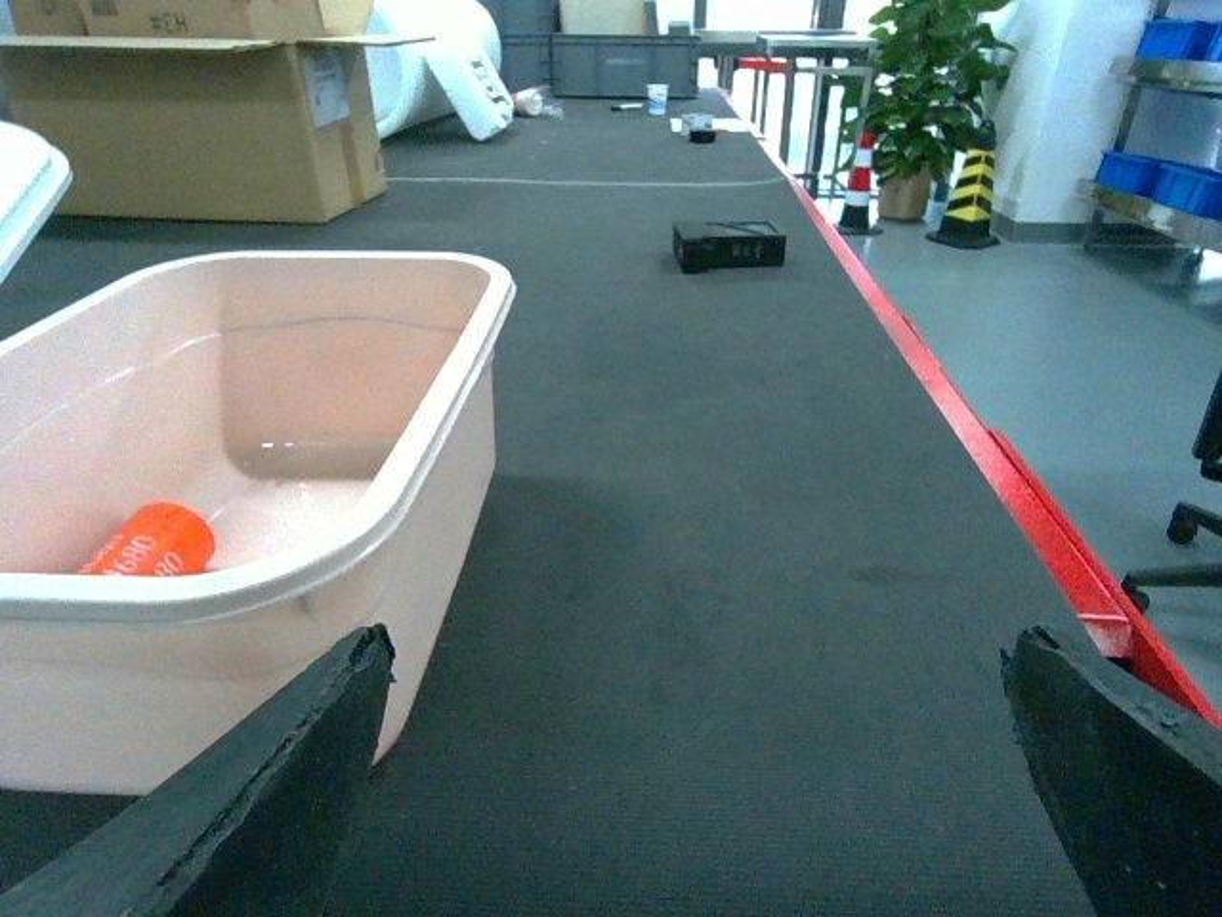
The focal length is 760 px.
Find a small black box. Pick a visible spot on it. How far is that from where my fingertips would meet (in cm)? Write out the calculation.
Where the fingertips would meet: at (691, 648), depth ~ 10.1 cm
Small black box: at (728, 245), depth ~ 97.4 cm
Ahead = object depth - fingertip depth = 97.4 - 10.1 = 87.3 cm
Right of the fingertips ~ 12.5 cm
Down from the fingertips ~ -31.8 cm
Straight-line distance = sqrt(ahead**2 + right**2 + down**2) = sqrt(87.3**2 + 12.5**2 + (-31.8)**2) = 93.7 cm
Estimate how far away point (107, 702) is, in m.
0.269
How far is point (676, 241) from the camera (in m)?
1.011
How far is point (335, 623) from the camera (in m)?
0.262
